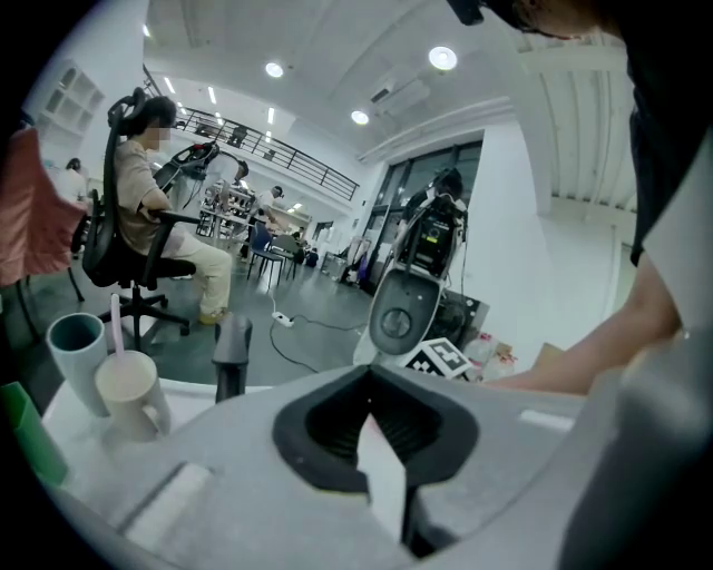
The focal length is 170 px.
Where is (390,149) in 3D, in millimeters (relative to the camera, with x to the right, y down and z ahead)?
(799, -4278, 4624)

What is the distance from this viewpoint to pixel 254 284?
6.647 ft

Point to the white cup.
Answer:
[128,390]

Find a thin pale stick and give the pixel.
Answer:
(115, 324)

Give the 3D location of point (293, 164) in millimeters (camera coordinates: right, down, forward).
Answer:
(-2428, -3948, 4744)

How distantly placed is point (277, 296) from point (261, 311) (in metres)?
0.529

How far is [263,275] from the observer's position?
2.556m

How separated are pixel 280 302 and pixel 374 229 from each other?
3.960 meters

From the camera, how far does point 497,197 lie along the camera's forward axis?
223.2cm

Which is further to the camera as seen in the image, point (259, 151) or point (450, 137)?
point (259, 151)

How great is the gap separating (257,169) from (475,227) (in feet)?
19.382

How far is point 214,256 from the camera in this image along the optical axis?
31.93 inches

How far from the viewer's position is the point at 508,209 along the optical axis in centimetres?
208.0

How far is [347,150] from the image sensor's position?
5.333 m

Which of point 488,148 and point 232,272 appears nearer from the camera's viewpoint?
point 232,272

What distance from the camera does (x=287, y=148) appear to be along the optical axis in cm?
441.4

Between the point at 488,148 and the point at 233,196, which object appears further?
the point at 233,196

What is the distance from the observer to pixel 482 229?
2.390 meters

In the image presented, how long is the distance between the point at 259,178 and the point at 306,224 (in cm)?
286.3
